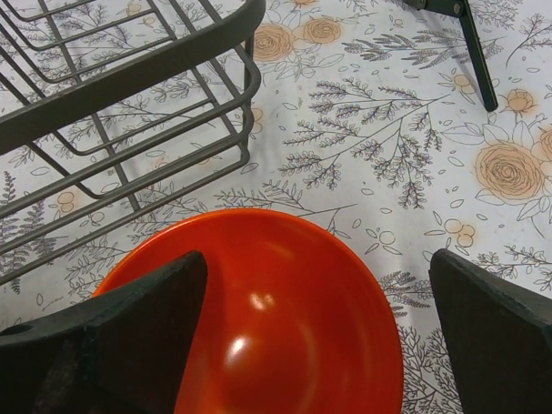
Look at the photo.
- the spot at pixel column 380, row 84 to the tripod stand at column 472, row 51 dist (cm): 6
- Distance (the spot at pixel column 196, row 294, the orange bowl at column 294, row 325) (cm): 5
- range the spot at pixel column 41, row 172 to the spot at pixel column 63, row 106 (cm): 15
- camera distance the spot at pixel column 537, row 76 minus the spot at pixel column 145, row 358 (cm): 14
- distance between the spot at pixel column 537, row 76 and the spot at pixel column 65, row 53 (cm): 31
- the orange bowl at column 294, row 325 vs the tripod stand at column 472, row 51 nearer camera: orange bowl
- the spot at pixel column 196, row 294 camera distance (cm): 14
